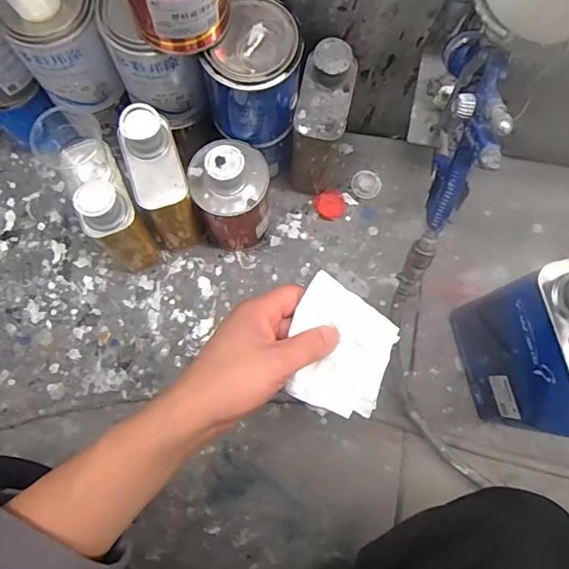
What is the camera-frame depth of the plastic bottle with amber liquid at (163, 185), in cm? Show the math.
Edge pixels: (137, 103), (177, 250)
Physical size across the view ≈ 19.8 cm
Apparent size = √((177 − 137)² + (250 − 103)²) = 152 px
Focal length ≈ 490 px
Depth = focal length × physical size ÷ apparent size = 490 × 19.8 ÷ 152 = 63.8 cm
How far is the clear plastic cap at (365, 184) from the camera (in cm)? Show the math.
Edge pixels: (349, 184), (382, 184)
Physical size across the view ≈ 5.0 cm
Apparent size = 382 − 349 = 33 px
Depth = focal length × physical size ÷ apparent size = 490 × 5.0 ÷ 33 = 74.2 cm
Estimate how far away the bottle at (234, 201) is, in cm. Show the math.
Edge pixels: (228, 139), (228, 250)
Physical size across the view ≈ 14.7 cm
Apparent size = 250 − 139 = 111 px
Depth = focal length × physical size ÷ apparent size = 490 × 14.7 ÷ 111 = 64.9 cm
